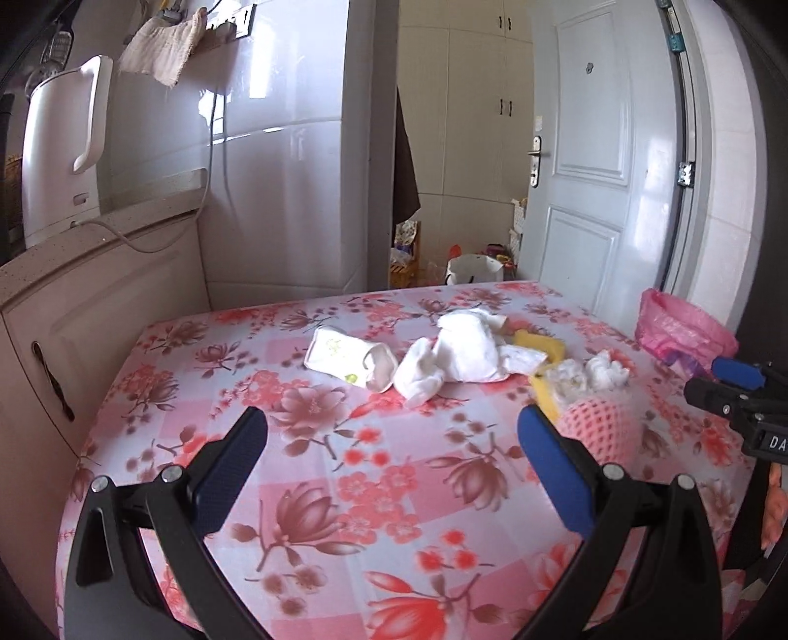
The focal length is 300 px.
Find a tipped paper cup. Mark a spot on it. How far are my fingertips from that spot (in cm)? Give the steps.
Where the fingertips would meet: at (392, 403), depth ≈ 13.1 cm
Tipped paper cup: at (350, 361), depth ≈ 30.2 cm
Forward = object depth − fingertip depth = 30.2 − 13.1 = 17.1 cm
Right of the fingertips ≈ -4.2 cm
Down from the fingertips ≈ 0.3 cm
Straight-line distance = √(forward² + right² + down²) = √(17.1² + (-4.2)² + 0.3²) = 17.6 cm
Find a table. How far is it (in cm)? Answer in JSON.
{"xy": [315, 493], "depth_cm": 20.0}
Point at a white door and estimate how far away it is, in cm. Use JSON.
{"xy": [601, 162], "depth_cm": 88.4}
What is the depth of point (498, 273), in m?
1.638
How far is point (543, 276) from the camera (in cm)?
143.5
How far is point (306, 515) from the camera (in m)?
0.182
